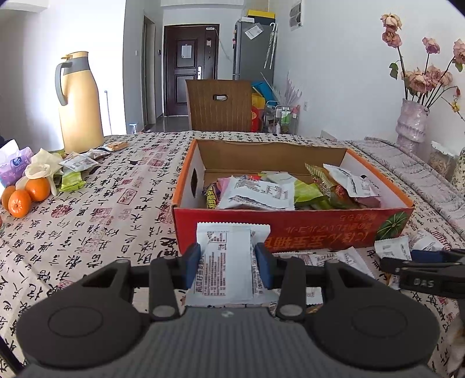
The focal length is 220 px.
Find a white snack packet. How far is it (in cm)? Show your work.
Position in the image: (260, 194)
Edges: (224, 192), (294, 195)
Apparent span = sqrt((294 - 224)**2 + (195 - 192)**2) = 70 px
Real span ~ 8.2 cm
Depth = focal length * real span / apparent span = 220 * 8.2 / 70 = 25.8 cm
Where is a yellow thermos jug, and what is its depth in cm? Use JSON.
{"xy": [76, 91], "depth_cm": 44.3}
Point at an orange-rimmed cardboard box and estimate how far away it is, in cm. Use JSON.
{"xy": [298, 230], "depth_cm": 22.4}
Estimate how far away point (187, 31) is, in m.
3.531
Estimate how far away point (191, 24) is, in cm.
342.6
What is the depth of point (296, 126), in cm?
207.1
